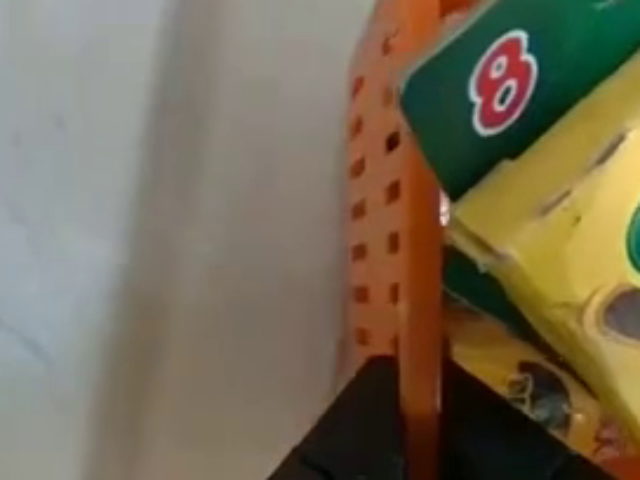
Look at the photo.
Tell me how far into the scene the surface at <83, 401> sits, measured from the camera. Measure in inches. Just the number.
5
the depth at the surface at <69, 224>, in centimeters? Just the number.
14
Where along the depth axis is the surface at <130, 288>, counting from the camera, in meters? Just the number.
0.14
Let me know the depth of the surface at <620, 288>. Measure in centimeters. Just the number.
8
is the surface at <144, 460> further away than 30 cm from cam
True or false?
False
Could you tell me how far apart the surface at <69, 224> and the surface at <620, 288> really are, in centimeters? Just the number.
9
